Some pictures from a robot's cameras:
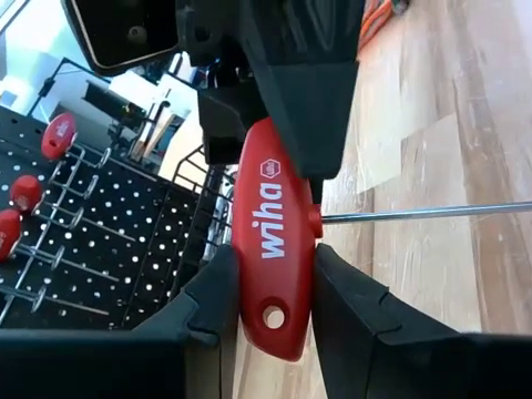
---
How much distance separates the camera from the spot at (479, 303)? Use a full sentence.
The camera's distance to the spot at (479, 303) comes out to 18.5 cm.

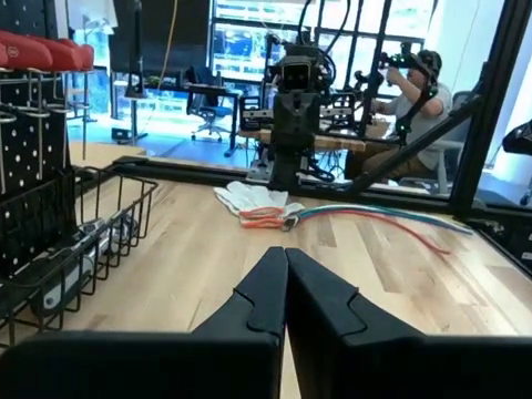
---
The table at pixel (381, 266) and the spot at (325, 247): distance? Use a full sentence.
The distance from the table at pixel (381, 266) to the spot at (325, 247) is 7.3 cm.

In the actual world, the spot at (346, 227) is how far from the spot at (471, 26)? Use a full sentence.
A string stretched from the spot at (346, 227) to the spot at (471, 26) would measure 344.6 cm.

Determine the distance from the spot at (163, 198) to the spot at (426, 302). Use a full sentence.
The distance of the spot at (163, 198) from the spot at (426, 302) is about 39.4 cm.

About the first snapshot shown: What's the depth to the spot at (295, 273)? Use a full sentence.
In camera coordinates, the spot at (295, 273) has a depth of 10.0 cm.

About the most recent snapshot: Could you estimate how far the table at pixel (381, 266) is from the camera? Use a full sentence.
From the look of it, the table at pixel (381, 266) is 44.4 cm from the camera.

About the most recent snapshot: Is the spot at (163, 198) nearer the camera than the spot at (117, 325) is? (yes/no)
no

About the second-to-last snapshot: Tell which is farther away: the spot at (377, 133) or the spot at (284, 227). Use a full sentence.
When the spot at (377, 133) and the spot at (284, 227) are compared by camera distance, the farther is the spot at (377, 133).

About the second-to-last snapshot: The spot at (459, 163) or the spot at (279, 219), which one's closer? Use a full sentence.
Depth-wise, of the spot at (279, 219) and the spot at (459, 163), the nearer is the spot at (279, 219).

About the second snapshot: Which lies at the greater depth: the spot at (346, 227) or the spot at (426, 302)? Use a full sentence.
Comparing the spot at (426, 302) and the spot at (346, 227), the more distant object is the spot at (346, 227).

